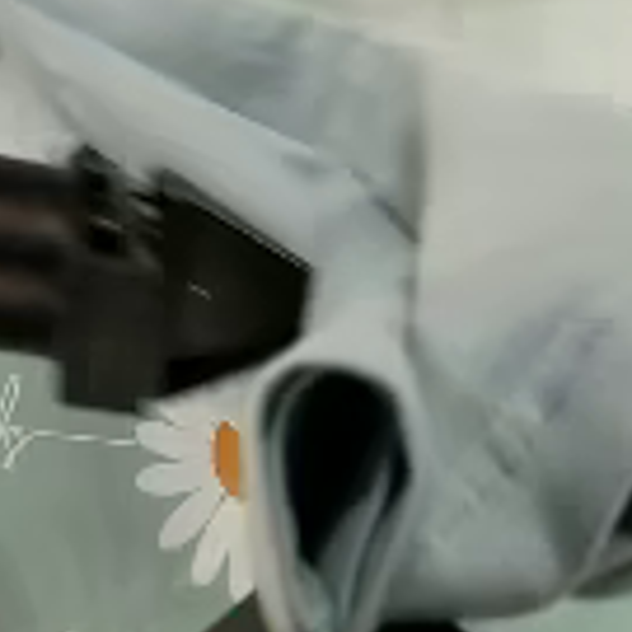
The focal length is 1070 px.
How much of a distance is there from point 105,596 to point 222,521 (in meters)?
0.076

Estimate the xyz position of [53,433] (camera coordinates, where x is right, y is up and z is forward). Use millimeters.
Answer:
(-122, -55, 498)

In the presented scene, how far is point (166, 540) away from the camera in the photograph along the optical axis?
46.7 cm

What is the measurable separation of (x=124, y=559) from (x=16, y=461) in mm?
75

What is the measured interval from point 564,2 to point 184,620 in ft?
0.964

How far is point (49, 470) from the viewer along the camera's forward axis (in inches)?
19.63

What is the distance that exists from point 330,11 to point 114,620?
281mm

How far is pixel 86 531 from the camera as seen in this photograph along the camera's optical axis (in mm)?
488

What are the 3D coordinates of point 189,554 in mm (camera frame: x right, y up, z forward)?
(-55, -104, 461)

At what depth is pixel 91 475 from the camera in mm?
487

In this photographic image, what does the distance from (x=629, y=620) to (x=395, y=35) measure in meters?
0.236

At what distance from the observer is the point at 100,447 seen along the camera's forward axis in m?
0.484

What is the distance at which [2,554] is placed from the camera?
512 mm

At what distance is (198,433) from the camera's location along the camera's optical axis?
0.458 m

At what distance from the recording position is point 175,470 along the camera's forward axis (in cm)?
46.4

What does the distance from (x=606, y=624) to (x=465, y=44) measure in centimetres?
21.9

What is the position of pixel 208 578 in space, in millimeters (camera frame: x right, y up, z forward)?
(-46, -113, 455)

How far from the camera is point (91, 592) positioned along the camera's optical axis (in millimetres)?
487
